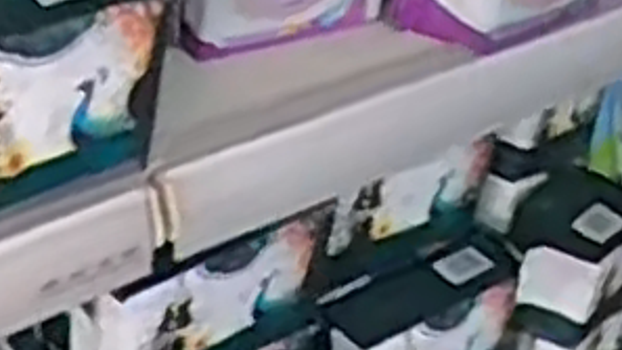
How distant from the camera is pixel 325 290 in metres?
0.751

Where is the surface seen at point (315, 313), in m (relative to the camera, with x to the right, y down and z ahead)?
(0.002, 0.079, 0.742)

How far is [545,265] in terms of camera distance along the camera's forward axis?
0.788 meters

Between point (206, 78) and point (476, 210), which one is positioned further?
point (476, 210)

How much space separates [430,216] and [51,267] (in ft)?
1.069

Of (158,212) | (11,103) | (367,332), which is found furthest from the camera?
(367,332)

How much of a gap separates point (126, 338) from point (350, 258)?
0.540ft

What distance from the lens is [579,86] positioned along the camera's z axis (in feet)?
2.414

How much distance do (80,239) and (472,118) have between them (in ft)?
0.836

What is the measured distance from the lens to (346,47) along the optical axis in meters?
0.645

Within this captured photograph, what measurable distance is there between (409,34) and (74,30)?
0.243 metres

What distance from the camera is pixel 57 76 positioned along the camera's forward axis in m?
0.460

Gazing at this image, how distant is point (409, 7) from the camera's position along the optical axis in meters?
0.653

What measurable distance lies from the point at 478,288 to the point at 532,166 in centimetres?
8.5

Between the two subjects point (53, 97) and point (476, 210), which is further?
point (476, 210)

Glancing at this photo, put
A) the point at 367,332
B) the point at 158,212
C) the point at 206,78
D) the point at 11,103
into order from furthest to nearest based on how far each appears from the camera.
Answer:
the point at 367,332
the point at 206,78
the point at 158,212
the point at 11,103

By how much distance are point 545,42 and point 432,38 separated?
0.063 meters

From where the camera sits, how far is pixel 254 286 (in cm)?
67.9

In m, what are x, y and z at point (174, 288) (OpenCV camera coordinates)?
(-0.067, 0.055, 0.632)

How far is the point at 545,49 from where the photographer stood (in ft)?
2.219

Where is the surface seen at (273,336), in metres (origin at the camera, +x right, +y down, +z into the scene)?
(-0.021, 0.089, 0.719)

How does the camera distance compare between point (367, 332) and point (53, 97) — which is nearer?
point (53, 97)

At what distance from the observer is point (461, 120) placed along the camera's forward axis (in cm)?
68.8
